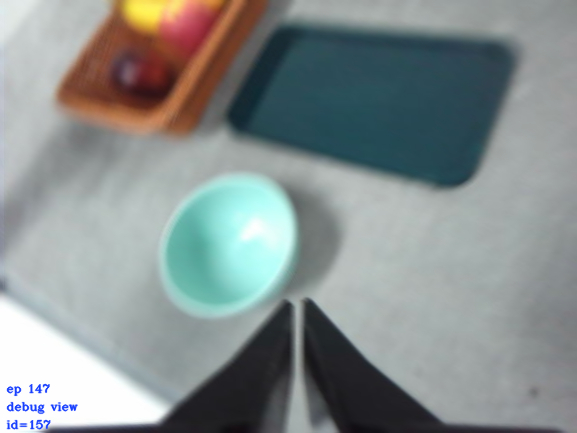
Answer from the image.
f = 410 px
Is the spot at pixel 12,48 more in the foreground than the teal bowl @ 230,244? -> No
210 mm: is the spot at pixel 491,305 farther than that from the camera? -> Yes
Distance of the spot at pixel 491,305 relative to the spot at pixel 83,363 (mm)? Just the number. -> 368
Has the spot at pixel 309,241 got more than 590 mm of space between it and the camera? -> No
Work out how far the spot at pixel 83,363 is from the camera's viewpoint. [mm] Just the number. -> 393
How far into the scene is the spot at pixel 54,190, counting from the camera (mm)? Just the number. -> 505
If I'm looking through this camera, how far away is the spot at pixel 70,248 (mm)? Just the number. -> 457
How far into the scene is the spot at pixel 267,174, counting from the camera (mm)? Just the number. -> 412
